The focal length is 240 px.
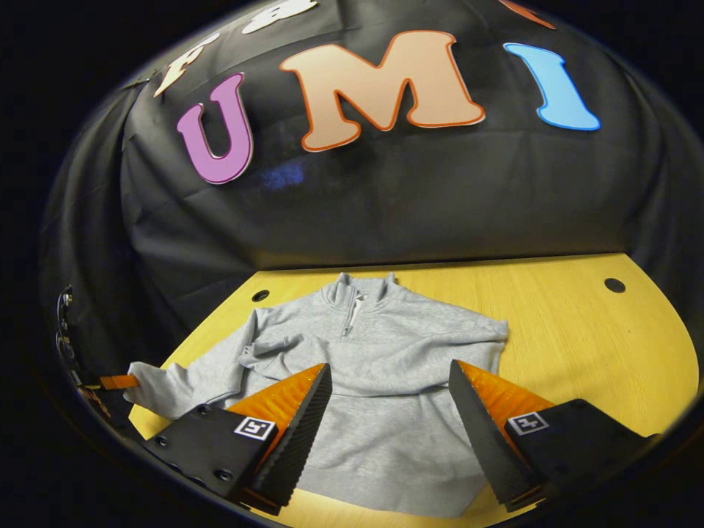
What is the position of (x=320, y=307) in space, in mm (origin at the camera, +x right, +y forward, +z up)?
(-69, 487, -104)

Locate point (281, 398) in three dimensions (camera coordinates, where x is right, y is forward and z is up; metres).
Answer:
(-0.039, 0.099, -0.077)

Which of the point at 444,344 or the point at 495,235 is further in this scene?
the point at 495,235

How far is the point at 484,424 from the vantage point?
64 millimetres

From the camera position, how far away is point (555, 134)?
10.42 inches

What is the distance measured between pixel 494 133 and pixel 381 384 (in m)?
0.52

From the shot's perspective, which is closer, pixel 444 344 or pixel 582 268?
pixel 444 344

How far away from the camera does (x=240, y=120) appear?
41.0 centimetres

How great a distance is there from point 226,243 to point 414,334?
2.006 ft

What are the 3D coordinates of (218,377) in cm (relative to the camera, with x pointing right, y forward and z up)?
(-26.2, 34.0, -23.1)

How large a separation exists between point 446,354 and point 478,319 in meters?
0.09

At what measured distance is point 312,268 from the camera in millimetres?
669

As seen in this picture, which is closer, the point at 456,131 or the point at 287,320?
the point at 456,131

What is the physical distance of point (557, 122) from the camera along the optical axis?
0.806 ft

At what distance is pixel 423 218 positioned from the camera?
1.546 feet

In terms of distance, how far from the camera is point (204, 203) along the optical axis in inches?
22.22

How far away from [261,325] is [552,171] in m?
0.72

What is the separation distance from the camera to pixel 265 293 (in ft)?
2.04

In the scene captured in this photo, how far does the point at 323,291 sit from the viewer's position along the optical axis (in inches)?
20.80

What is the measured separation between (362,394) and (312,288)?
358mm

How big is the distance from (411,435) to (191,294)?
864 mm

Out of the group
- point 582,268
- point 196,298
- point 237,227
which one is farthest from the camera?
point 196,298

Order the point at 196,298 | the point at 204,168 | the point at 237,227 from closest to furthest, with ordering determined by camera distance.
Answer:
1. the point at 204,168
2. the point at 237,227
3. the point at 196,298
